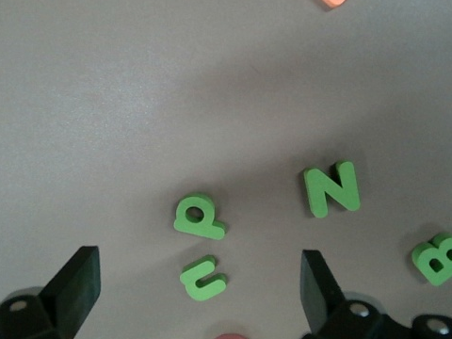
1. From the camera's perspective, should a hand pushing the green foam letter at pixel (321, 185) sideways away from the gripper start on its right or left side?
left
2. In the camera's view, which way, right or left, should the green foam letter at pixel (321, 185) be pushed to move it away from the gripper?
right
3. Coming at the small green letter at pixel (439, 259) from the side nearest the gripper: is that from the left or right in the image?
left
